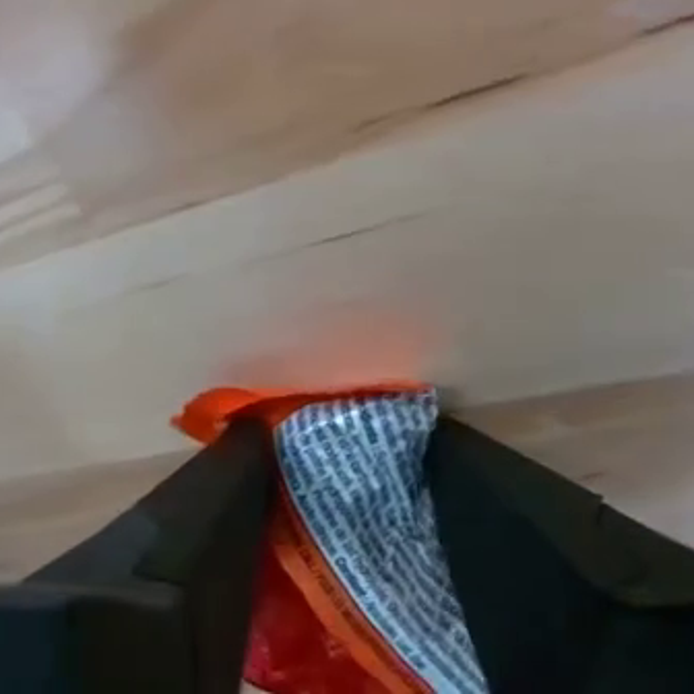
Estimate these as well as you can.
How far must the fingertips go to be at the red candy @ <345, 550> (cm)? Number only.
1.7
